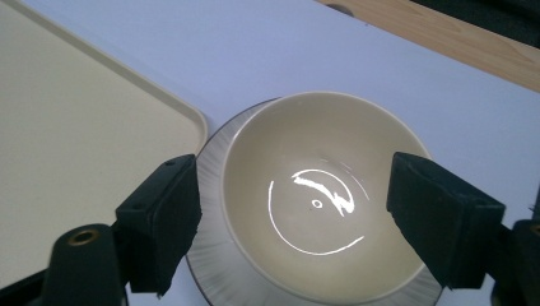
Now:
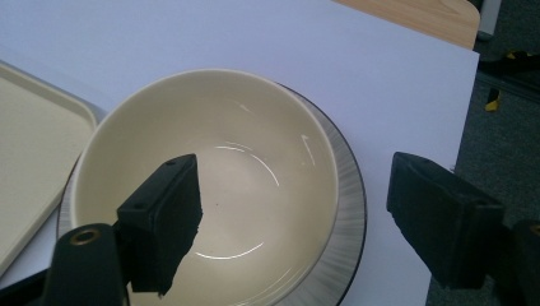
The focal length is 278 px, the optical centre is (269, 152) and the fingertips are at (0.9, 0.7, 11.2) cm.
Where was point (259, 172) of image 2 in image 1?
[350, 187]
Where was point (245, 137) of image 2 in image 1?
[340, 153]
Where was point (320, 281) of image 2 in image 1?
[407, 295]
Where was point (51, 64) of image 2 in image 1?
[169, 75]
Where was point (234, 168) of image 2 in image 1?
[327, 180]
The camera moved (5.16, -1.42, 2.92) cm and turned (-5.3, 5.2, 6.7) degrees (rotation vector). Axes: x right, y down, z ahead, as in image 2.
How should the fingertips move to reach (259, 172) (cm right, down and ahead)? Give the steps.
Same point in image 1: (350, 187)
Lens distortion: small
Corrected for the turn = (350, 187) rotated by (5.3, -5.2, -6.7) degrees = (325, 153)
Parallax in x = 325 − 259 = 66 px
Pixels from centre = 325 − 269 = 56 px
Depth = (focal length × move right − pixels from centre × move ahead) ÷ parallax = (278 × 5.16 − 56 × 2.92) ÷ 66 = (1434.48 − 163.52) ÷ 66 = 1270.96 ÷ 66 = 19.3 cm
Right of the camera = (x − centre x) × depth ÷ focal length = (259 − 269) × 19.3 ÷ 278 = -0.7 cm
Down from the camera = (y − centre y) × depth ÷ focal length = (172 − 152) × 19.3 ÷ 278 = 1.4 cm
From the fingertips = (right, down, depth) − fingertips = (-0.7, 1.4, 19.3) − (0.9, 0.7, 11.2) = (-1.6, 0.7, 8.1) cm
Would the fingertips close on that exact spot? no
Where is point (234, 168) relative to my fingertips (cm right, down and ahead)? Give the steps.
Same point in image 1: (327, 180)
Lens distortion: small
Corrected for the turn = (327, 180) rotated by (5.3, -5.2, -6.7) degrees = (302, 149)
Parallax in x = 302 − 234 = 68 px
Pixels from centre = 302 − 269 = 33 px
Depth = (focal length × move right − pixels from centre × move ahead) ÷ parallax = (278 × 5.16 − 33 × 2.92) ÷ 68 = (1434.48 − 96.36) ÷ 68 = 1338.12 ÷ 68 = 19.7 cm
Right of the camera = (x − centre x) × depth ÷ focal length = (234 − 269) × 19.7 ÷ 278 = -2.5 cm
Down from the camera = (y − centre y) × depth ÷ focal length = (168 − 152) × 19.7 ÷ 278 = 1.1 cm
From the fingertips = (right, down, depth) − fingertips = (-2.5, 1.1, 19.7) − (0.9, 0.7, 11.2) = (-3.4, 0.4, 8.5) cm
Would the fingertips close on that exact spot? no
